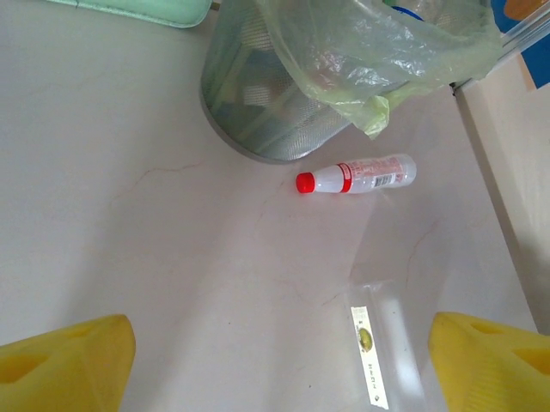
Q: Estimate depth: the spot at pixel <244, 277>. Give it in cm.
A: around 42.8 cm
Q: Report the depth value at the spot at pixel <42, 105>. Give it in cm.
A: around 39.1 cm
Q: am i right that the spot at pixel <453, 79> is further from camera than the spot at pixel <21, 78>
Answer yes or no.
A: no
